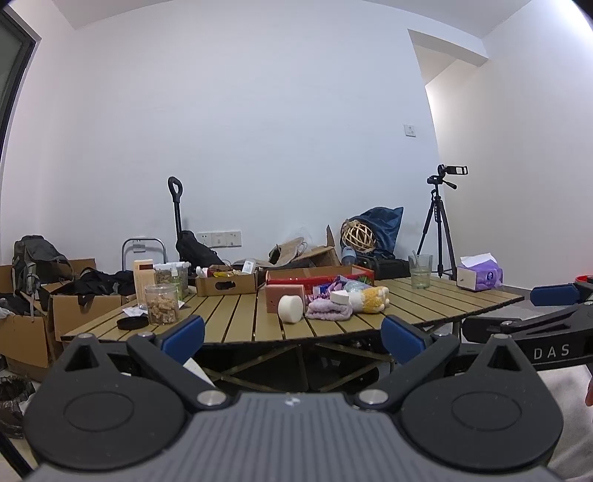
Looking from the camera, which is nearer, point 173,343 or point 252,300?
point 173,343

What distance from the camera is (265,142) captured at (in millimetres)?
1565

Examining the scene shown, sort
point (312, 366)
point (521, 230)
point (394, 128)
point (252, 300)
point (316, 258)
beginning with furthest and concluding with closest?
point (521, 230)
point (394, 128)
point (316, 258)
point (252, 300)
point (312, 366)

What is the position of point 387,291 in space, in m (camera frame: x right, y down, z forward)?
(0.232, 0.107, 0.658)

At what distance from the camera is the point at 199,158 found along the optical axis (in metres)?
1.520

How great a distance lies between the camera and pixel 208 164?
1529mm

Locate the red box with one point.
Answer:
[318, 274]

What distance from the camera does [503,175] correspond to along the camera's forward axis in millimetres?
1964

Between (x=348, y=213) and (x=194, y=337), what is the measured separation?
5.174 feet

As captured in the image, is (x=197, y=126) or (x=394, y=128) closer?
(x=197, y=126)

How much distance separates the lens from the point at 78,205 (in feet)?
4.609

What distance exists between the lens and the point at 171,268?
2.840 ft

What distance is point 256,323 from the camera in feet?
1.996

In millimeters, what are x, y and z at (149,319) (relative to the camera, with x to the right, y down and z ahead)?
(-352, 172, 596)

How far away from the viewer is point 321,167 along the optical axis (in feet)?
5.279

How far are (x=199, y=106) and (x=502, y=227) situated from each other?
105.84 inches

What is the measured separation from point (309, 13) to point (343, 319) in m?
2.194

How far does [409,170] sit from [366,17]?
1.388m
